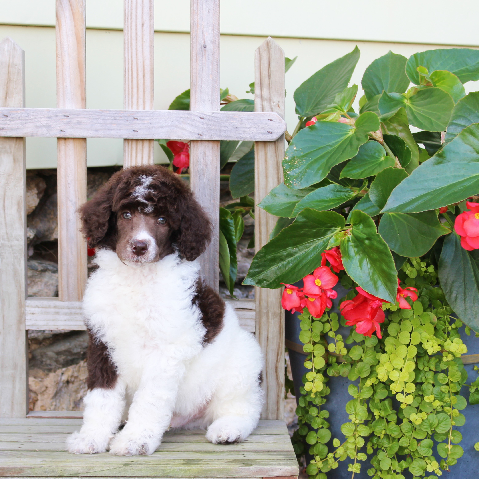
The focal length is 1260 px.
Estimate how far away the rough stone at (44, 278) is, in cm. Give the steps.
Opposite edges: (42, 259), (42, 296)
Actual size: about 5.3 cm
Size in pixels = 296 - 259 = 37 px
Distance = focal length * actual size / size in pixels = 1260 * 5.3 / 37 = 180.5 cm
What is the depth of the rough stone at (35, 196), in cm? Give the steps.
Opposite edges: (31, 174), (30, 213)
Actual size: about 5.7 cm
Size in pixels = sqrt((31 - 30)^2 + (213 - 174)^2) = 39 px
Distance = focal length * actual size / size in pixels = 1260 * 5.7 / 39 = 184.2 cm
